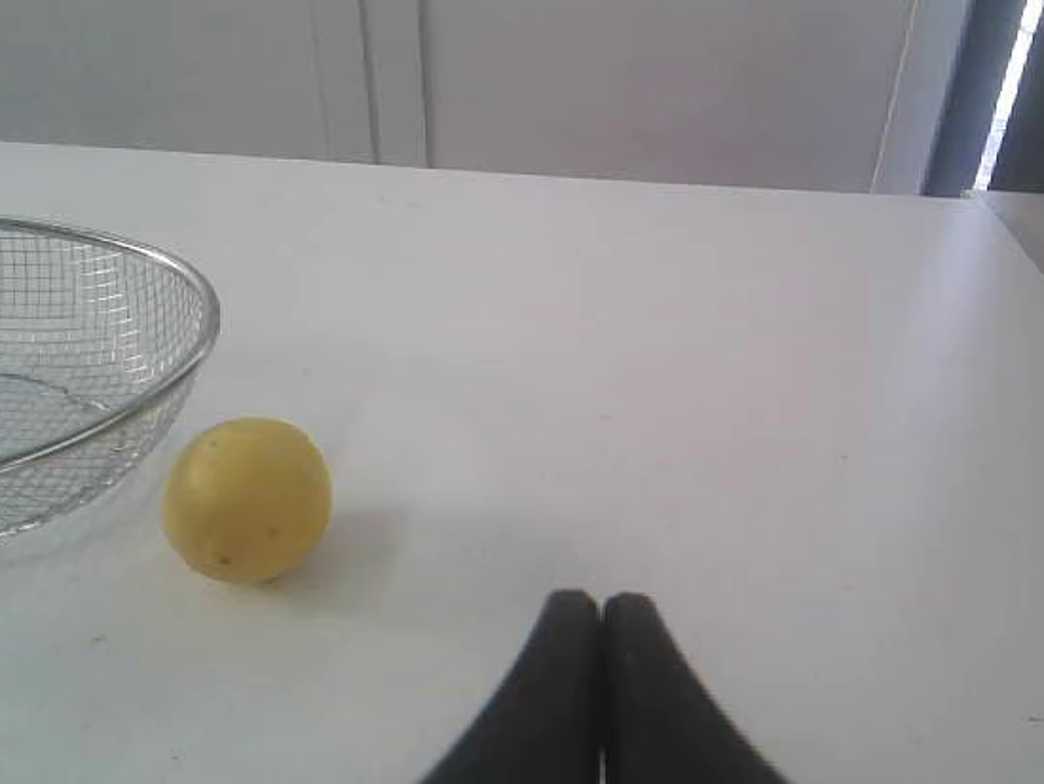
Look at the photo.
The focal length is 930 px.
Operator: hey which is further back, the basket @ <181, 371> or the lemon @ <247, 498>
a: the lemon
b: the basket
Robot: b
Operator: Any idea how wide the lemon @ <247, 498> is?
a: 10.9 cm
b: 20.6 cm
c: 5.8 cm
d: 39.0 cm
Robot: c
